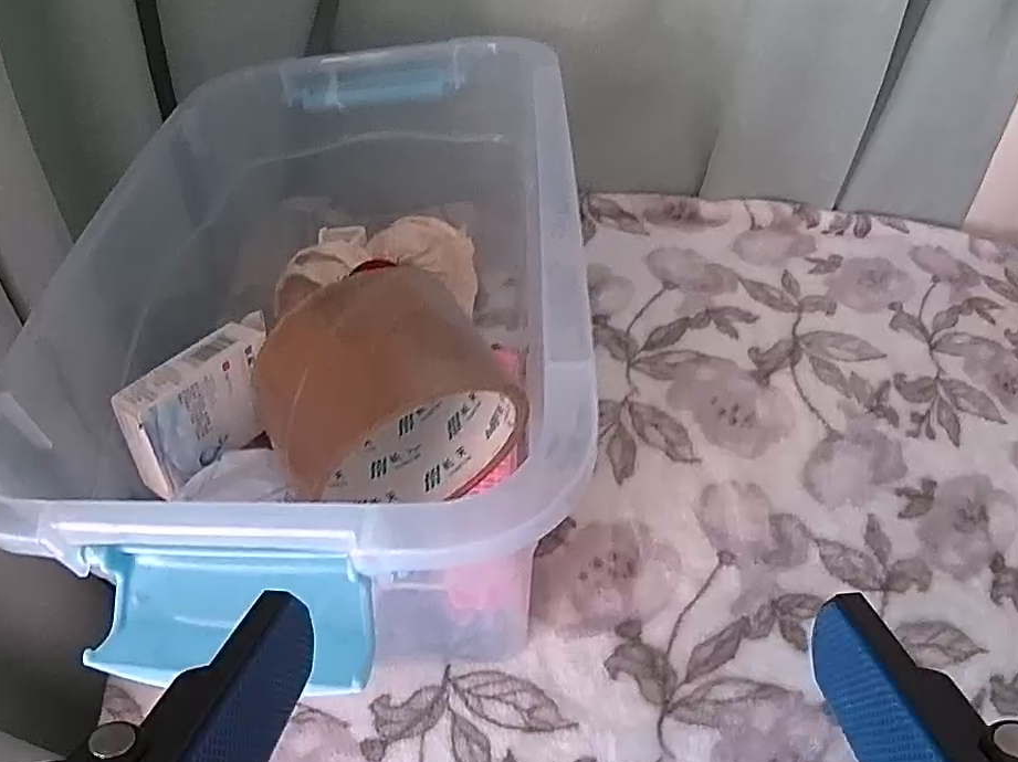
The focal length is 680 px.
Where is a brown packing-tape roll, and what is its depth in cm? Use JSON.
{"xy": [380, 390], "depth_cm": 19.8}
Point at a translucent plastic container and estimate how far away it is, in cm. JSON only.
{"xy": [460, 131], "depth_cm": 37.4}
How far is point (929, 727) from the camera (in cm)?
7.2
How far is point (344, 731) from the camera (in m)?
0.269
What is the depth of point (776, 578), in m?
0.314
